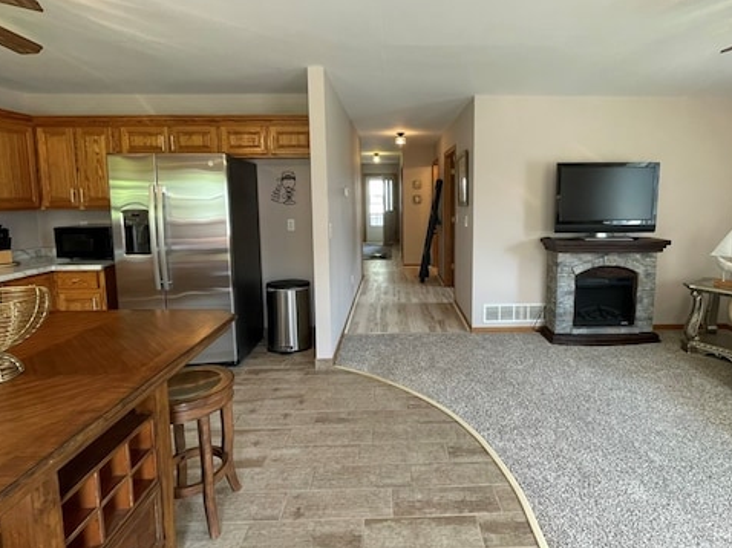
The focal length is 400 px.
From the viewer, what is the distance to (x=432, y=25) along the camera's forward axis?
2267 millimetres

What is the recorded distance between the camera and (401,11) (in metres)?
2.11

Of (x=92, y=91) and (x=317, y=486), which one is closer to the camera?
(x=317, y=486)

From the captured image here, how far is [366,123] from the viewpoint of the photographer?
539 cm

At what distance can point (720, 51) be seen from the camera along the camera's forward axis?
2450 millimetres

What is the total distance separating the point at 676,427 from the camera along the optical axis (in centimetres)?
242

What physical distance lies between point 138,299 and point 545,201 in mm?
3935

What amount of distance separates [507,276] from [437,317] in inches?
42.4

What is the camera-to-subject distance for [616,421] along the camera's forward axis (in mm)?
2526

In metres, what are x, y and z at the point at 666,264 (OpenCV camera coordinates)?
(3.28, -0.11, 4.06)

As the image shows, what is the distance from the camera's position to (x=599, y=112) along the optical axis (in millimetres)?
3815

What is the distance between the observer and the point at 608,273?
3.79 m

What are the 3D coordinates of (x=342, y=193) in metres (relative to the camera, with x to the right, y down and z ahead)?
(-0.24, -0.90, 4.38)

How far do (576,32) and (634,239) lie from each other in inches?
90.5

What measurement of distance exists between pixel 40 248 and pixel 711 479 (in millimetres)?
5564

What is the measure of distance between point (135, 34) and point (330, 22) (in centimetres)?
124

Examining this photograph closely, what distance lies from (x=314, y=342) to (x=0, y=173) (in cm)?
295

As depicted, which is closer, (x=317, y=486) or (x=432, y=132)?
(x=317, y=486)

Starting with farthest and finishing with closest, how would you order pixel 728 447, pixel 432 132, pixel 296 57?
1. pixel 432 132
2. pixel 296 57
3. pixel 728 447

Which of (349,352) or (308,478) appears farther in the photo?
(349,352)

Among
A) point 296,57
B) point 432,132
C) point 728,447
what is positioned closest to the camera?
point 728,447

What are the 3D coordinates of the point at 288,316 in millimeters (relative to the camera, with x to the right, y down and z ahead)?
(-684, 366, 3832)

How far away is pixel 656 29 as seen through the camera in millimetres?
2200
